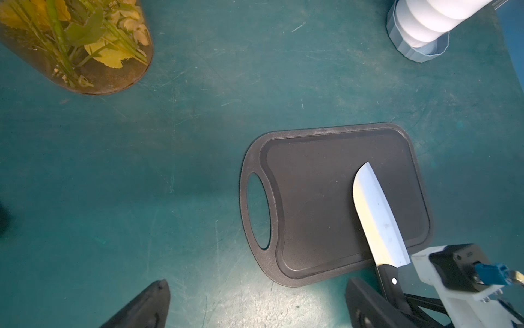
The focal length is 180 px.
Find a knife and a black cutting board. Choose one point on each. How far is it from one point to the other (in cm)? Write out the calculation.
Knife: pixel (375, 214), depth ≈ 26.2 cm
Black cutting board: pixel (306, 164), depth ≈ 27.1 cm
Gap in the image plane ≈ 11.7 cm
Depth gap = 27.1 - 26.2 = 0.9 cm
Total distance = sqrt(gap in the image plane^2 + depth gap^2) = sqrt(11.7^2 + 0.9^2) = 11.7 cm
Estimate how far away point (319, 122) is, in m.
0.287
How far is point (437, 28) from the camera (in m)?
0.294
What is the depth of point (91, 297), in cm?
19.6
